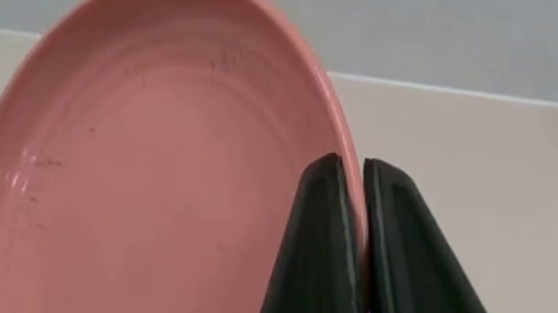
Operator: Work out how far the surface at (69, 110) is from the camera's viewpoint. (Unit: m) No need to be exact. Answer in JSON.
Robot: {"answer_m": 0.19}
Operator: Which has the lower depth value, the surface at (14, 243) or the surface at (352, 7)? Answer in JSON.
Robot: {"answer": "surface at (14, 243)"}
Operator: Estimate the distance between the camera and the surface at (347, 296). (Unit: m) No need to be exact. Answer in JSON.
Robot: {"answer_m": 0.08}
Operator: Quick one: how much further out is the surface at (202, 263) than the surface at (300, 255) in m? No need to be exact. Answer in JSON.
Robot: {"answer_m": 0.06}
